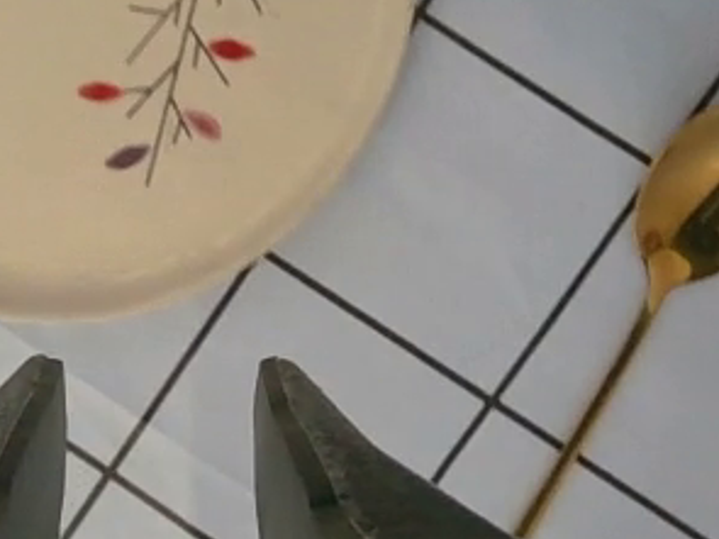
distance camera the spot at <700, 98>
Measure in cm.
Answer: 32.1 centimeters.
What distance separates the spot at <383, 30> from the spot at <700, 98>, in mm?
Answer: 93 millimeters.
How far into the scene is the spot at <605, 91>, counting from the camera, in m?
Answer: 0.319 meters.
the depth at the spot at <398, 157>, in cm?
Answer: 31.5 centimeters.
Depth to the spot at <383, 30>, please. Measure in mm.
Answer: 302 millimeters.
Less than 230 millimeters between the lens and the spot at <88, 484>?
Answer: No.
